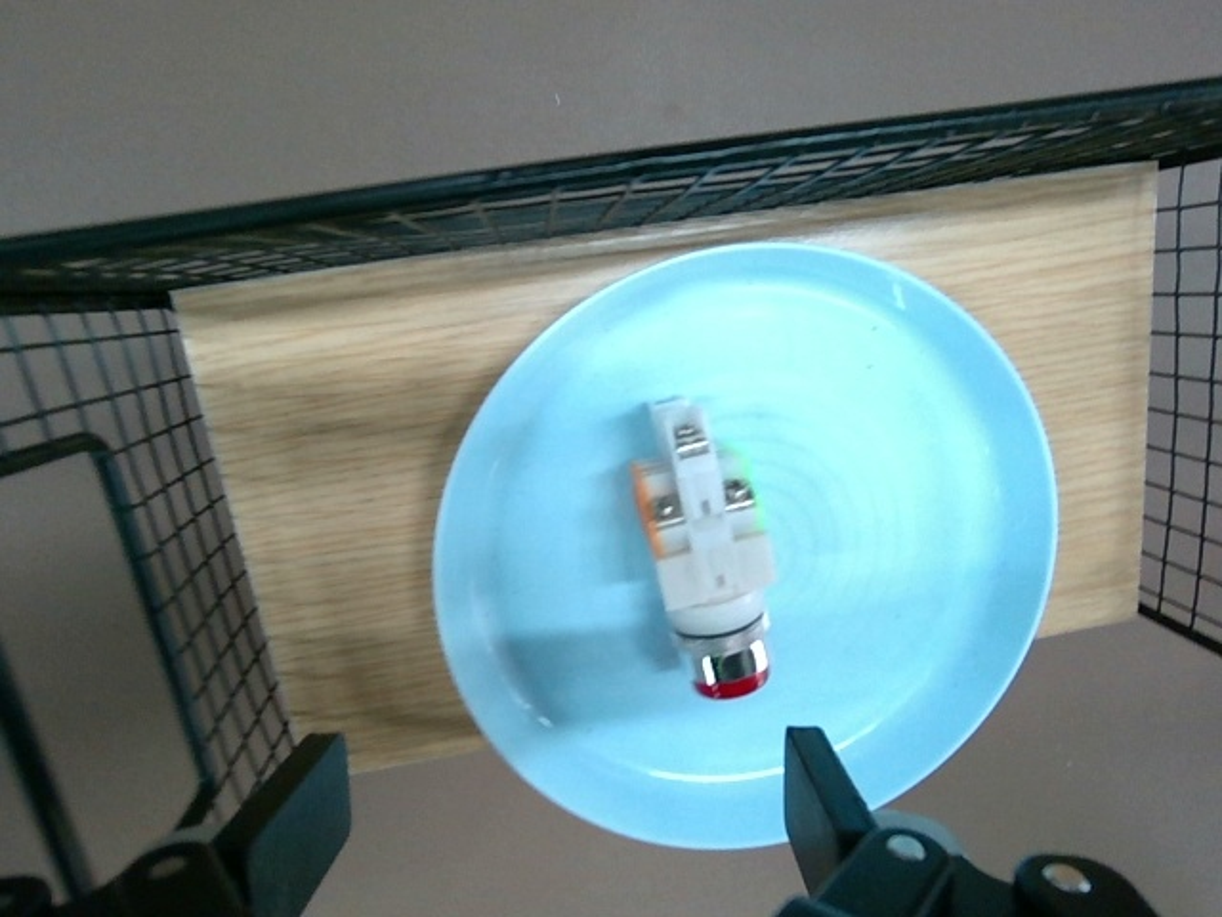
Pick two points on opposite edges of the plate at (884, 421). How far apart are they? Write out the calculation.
Real size: about 18.0 cm
Edge pixels: (446, 652), (1043, 434)
Size in pixels = sqrt((1043 - 446)^2 + (652 - 434)^2) = 636 px
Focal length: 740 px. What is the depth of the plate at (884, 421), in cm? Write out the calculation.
Depth = focal length * real size / size in pixels = 740 * 18.0 / 636 = 20.9 cm
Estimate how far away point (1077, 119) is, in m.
0.122
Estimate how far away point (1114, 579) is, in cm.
25.1
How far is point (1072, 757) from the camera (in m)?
0.473
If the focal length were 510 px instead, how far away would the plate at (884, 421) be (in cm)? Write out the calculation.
Depth = focal length * real size / size in pixels = 510 * 18.0 / 636 = 14.4 cm
